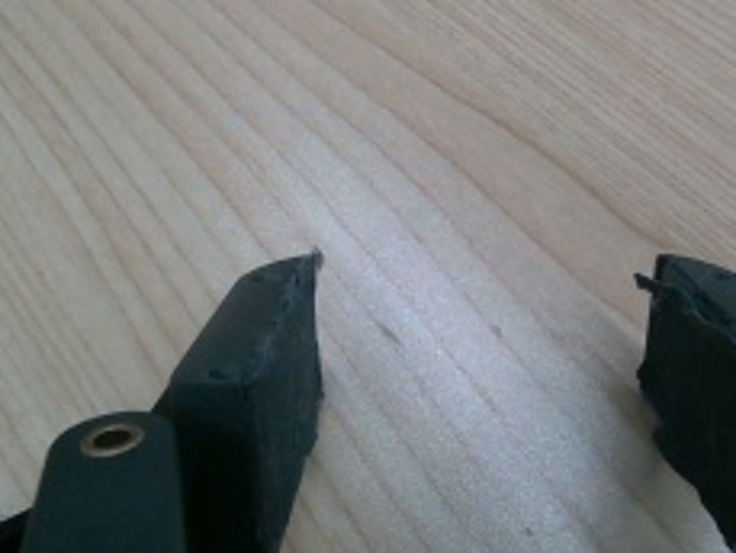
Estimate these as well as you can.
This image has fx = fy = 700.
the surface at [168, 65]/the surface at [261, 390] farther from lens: the surface at [168, 65]
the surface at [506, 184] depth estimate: 13 centimeters
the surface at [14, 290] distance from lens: 12 centimeters
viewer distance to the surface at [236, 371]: 7 centimeters
